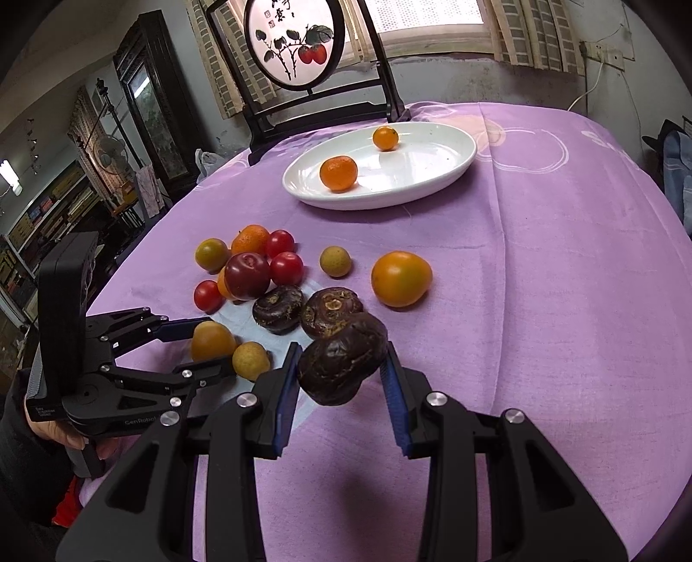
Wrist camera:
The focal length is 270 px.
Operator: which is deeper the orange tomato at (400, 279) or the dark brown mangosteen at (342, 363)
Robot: That would be the orange tomato.
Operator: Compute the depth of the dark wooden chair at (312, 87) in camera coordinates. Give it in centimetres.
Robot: Close to 43.0 cm.
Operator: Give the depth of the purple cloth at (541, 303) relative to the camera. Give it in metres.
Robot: About 0.138 m.
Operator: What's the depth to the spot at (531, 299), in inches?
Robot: Somewhere near 5.6 in.
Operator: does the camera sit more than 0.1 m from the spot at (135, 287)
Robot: yes
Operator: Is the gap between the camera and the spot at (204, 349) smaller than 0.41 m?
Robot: yes
